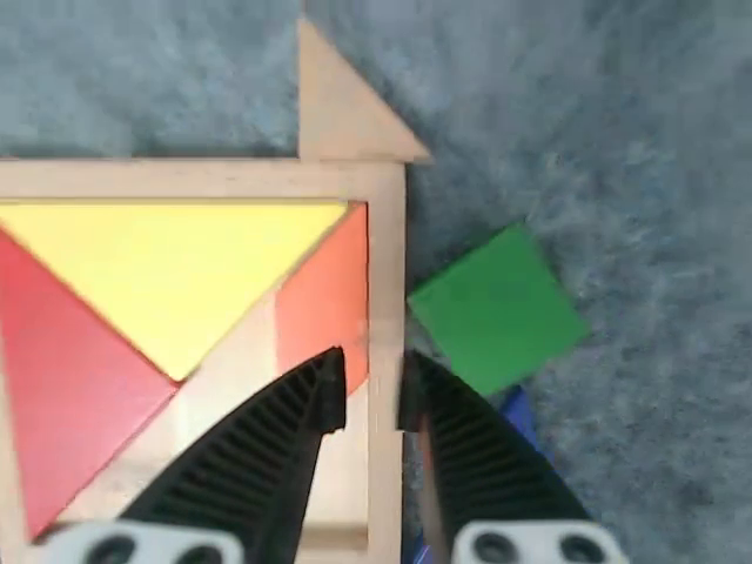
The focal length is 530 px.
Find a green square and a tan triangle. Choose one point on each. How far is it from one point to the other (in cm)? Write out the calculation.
Green square: at (495, 308), depth ≈ 14.3 cm
Tan triangle: at (342, 116), depth ≈ 14.2 cm
Difference across the image ≈ 6.5 cm
Depth difference = 14.3 - 14.2 = 0.1 cm
Distance = sqrt(difference across the image^2 + depth difference^2) = sqrt(6.5^2 + 0.1^2) = 6.5 cm
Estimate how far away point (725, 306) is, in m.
0.15
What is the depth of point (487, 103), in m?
0.14
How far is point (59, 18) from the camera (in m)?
0.14
